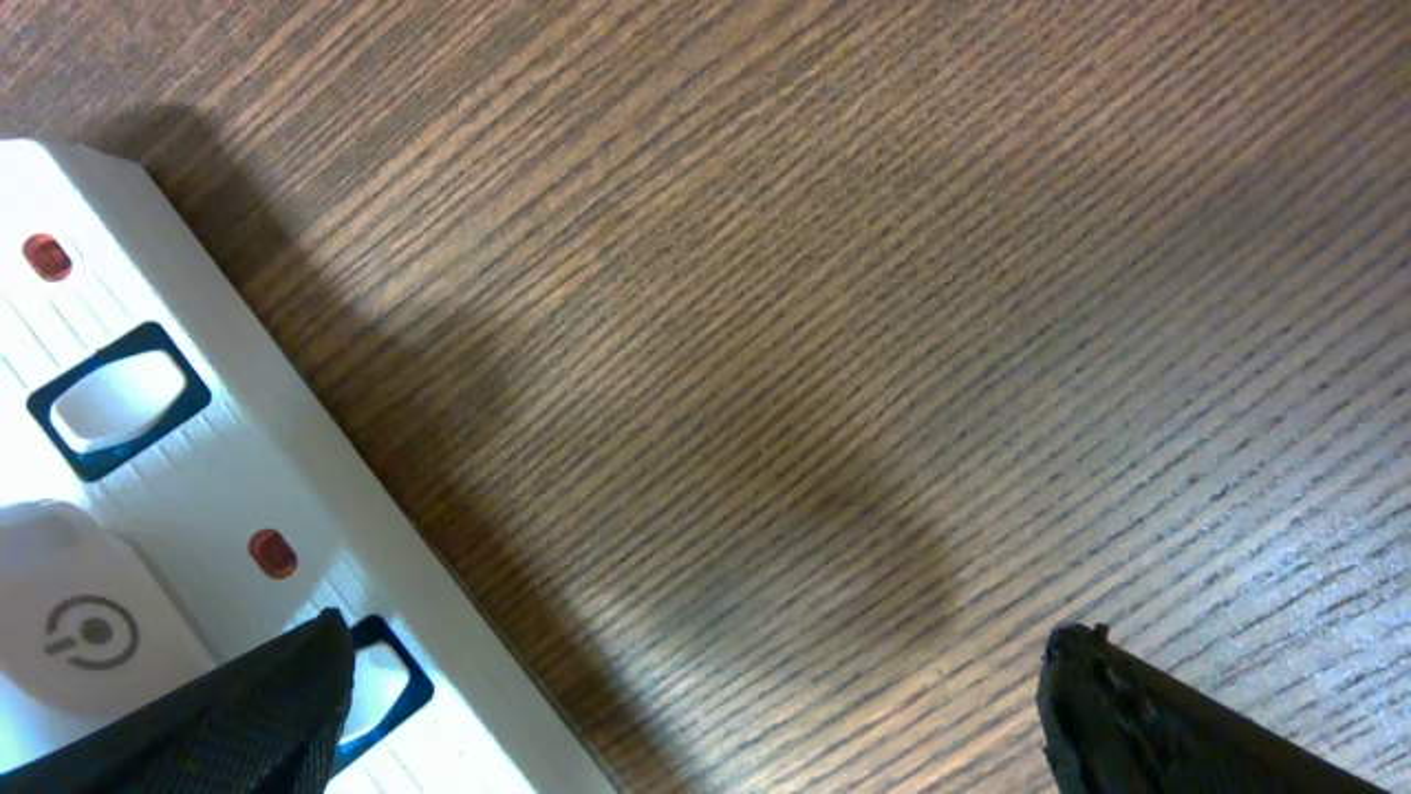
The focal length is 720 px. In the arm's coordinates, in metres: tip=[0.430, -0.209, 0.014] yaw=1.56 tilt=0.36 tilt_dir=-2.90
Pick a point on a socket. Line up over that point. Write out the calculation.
Socket: pixel (133, 519)
Going straight down, the gripper lands at: (711, 595)
Error right in the image ≈ -0.080 m
Error up in the image ≈ 0.016 m
Image right, in the arm's axes = (cos(yaw), sin(yaw)) = (cos(1.56), sin(1.56)) = (0.011, 1.000)
Image up, in the arm's axes = (-sin(yaw), cos(yaw)) = (-1.000, 0.011)
Move = error right · image right + error up · image up = -0.080 · (0.011, 1.000) + 0.016 · (-1.000, 0.011) = (-0.017, -0.080) m
Target = tip + move = (0.430, -0.209) + (-0.017, -0.080) = (0.413, -0.289) m
Distance to move = √((-0.017)² + (-0.080)²) = 0.082 m
Lined up before the move (within 0.02 m)? 0.082 ≥ 0.02, so no
